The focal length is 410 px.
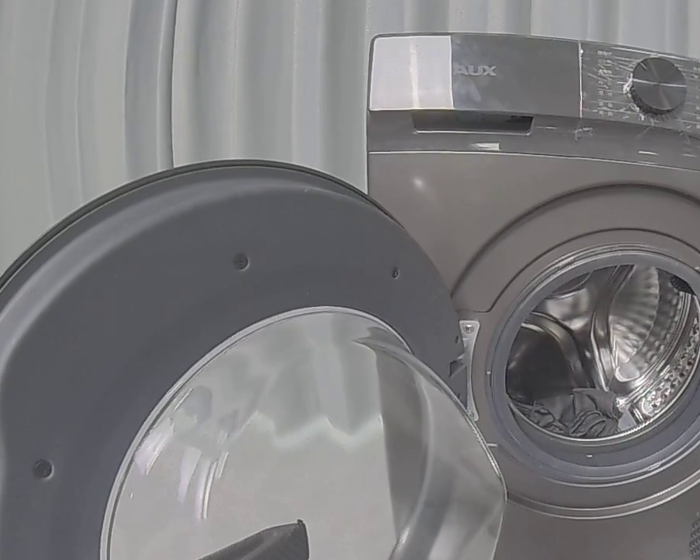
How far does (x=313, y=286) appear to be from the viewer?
0.259 m

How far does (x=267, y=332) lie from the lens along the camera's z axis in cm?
23.9

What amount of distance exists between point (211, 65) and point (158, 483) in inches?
41.99

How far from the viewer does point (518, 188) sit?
0.395 metres

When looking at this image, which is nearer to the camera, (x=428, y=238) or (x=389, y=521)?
(x=389, y=521)

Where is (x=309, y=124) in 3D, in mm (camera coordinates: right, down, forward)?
(-110, -375, 995)

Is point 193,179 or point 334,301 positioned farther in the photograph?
point 334,301

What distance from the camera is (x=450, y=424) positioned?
0.316m

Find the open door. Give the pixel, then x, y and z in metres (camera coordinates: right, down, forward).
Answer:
(209, 427), at (-0.078, 0.075, 0.214)

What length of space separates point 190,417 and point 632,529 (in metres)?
0.622

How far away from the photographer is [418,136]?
16.41 inches

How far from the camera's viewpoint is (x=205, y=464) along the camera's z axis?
213 millimetres

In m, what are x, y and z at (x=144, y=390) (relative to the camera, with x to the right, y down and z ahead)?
(-0.098, 0.048, 0.186)

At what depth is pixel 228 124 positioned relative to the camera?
3.394ft

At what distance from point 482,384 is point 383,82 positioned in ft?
1.182

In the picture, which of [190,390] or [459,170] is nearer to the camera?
[190,390]

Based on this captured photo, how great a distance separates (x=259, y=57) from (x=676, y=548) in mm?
1353

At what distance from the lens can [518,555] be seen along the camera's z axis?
1.651ft
